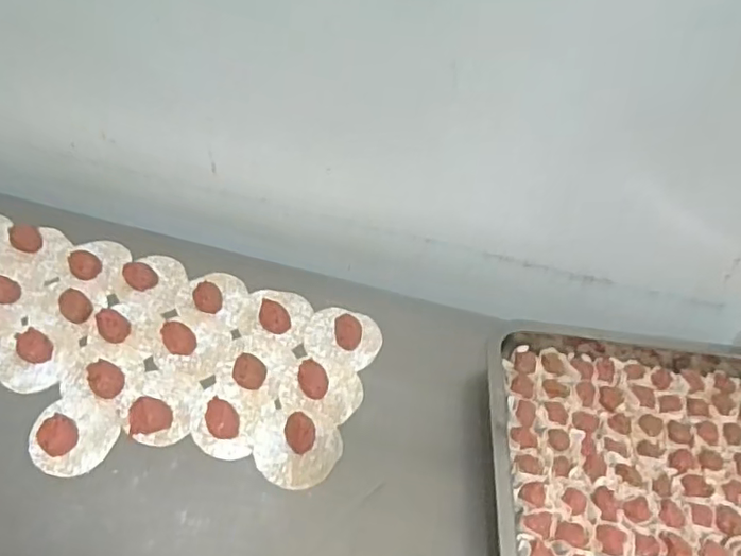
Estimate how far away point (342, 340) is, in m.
0.686
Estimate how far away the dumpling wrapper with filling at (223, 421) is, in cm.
63.0
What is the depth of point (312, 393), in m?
0.649
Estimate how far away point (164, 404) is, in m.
0.628
